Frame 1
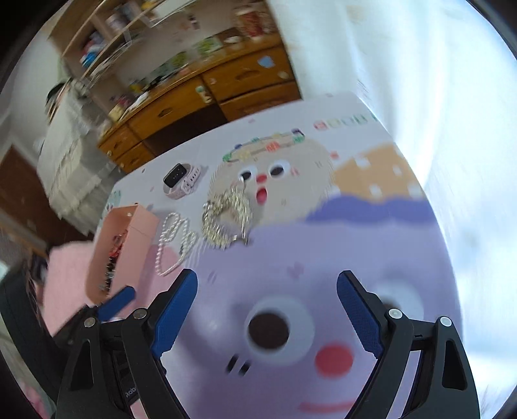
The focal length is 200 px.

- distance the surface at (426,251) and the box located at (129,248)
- 362 millimeters.
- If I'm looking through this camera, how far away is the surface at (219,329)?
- 180 millimeters.
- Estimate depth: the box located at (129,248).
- 237 millimeters.
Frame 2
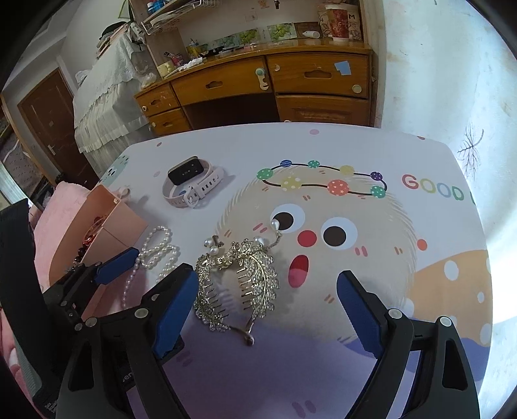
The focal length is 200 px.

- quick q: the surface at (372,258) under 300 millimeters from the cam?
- Yes.
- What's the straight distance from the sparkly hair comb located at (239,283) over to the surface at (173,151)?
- 262 millimeters.
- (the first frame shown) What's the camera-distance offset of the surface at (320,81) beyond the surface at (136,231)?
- 85 millimeters.
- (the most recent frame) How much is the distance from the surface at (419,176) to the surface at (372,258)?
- 118 millimeters.
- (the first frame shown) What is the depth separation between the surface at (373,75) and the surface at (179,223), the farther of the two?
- 91 millimeters.
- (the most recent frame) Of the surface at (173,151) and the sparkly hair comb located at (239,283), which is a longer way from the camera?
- The surface at (173,151).
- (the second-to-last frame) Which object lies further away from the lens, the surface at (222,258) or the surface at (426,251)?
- The surface at (222,258).
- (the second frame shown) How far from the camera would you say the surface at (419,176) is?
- 164 millimeters.
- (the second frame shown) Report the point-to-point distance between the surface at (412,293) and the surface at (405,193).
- 96 millimeters.
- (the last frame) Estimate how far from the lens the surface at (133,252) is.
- 170 millimeters.
